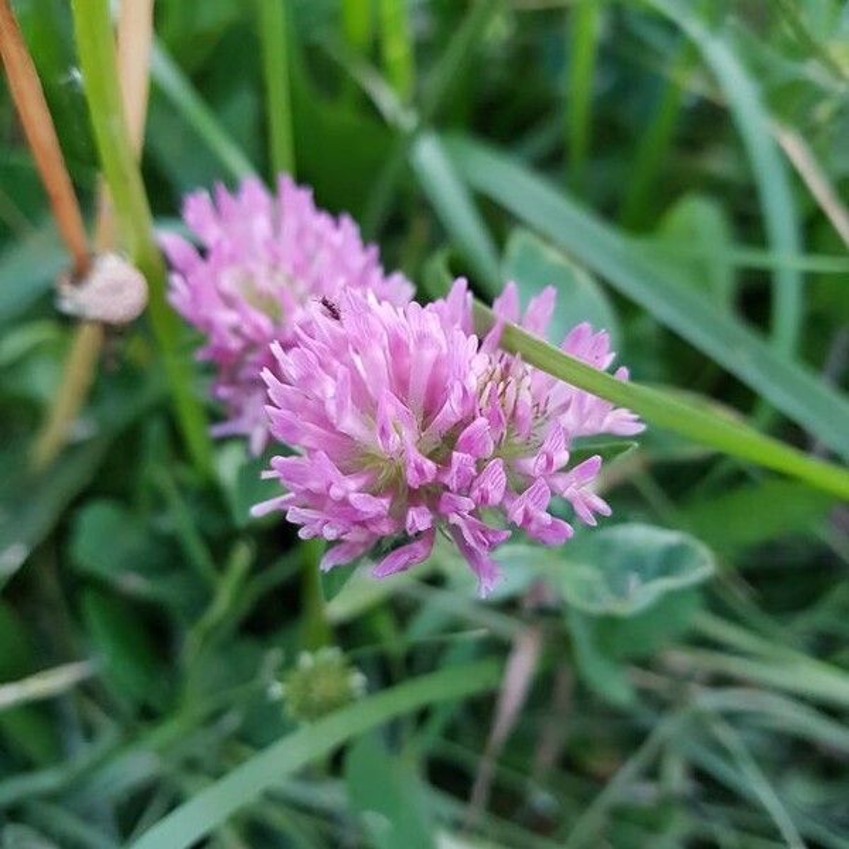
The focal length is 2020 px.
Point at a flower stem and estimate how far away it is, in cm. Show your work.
Pixel: (313, 597)
Edges: (309, 539), (317, 647)
Size in pixels = √((317 − 309)² + (647 − 539)²) = 108 px
Real size ≈ 1.0 cm
Distance = focal length × real size / size in pixels = 2020 × 1.0 / 108 = 18.7 cm
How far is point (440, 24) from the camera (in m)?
0.234
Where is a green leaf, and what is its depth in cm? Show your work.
Pixel: (630, 568)
Edges: (556, 580), (712, 555)
Size in pixels = √((712 − 556)² + (580 − 555)²) = 158 px
Real size ≈ 1.4 cm
Distance = focal length × real size / size in pixels = 2020 × 1.4 / 158 = 17.9 cm
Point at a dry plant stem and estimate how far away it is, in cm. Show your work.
Pixel: (70, 392)
Edges: (40, 470), (96, 321)
Size in pixels = √((96 − 40)² + (470 − 321)²) = 159 px
Real size ≈ 1.6 cm
Distance = focal length × real size / size in pixels = 2020 × 1.6 / 159 = 20.3 cm
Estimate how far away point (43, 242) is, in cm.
20.8
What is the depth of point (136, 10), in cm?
17.5
